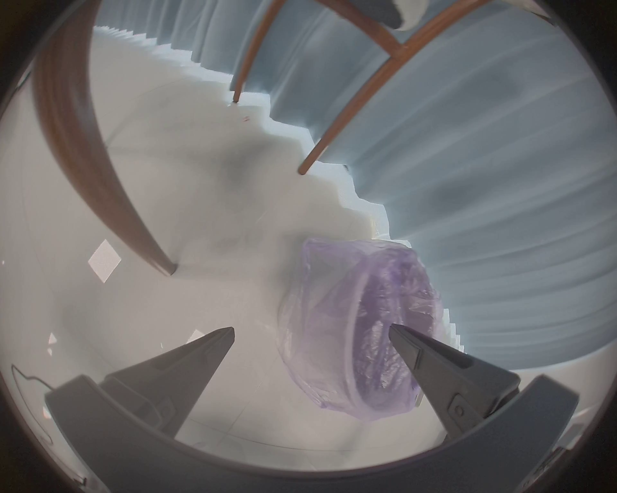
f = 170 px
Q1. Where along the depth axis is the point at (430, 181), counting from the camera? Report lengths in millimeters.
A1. 417 mm

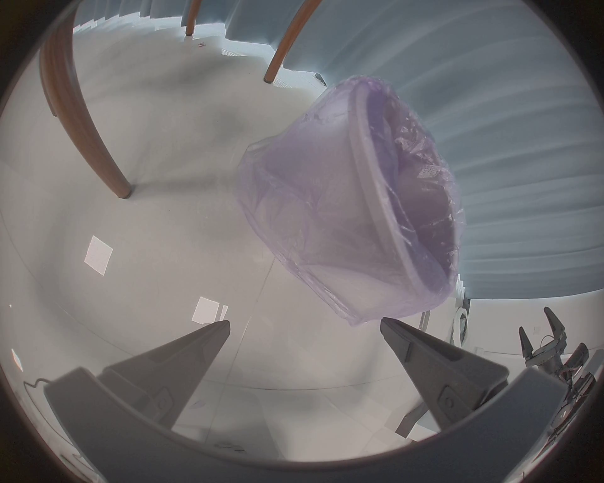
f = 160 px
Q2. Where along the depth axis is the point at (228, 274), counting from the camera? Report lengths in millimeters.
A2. 243 mm

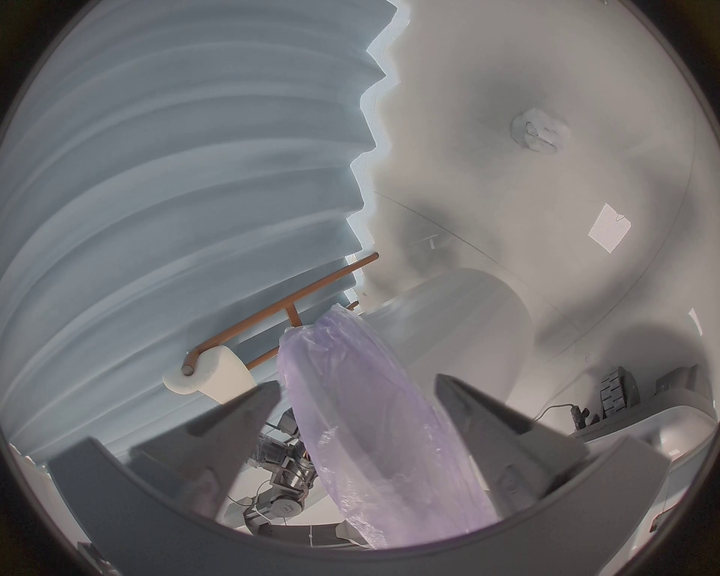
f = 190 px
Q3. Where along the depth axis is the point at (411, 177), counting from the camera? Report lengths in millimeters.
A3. 474 mm

